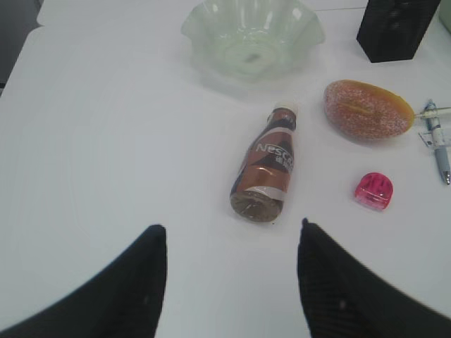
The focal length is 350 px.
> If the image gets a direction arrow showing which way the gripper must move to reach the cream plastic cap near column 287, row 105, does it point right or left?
right
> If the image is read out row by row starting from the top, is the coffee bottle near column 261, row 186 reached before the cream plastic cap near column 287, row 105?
no
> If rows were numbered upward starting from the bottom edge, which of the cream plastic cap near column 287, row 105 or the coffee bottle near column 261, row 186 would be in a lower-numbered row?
the coffee bottle
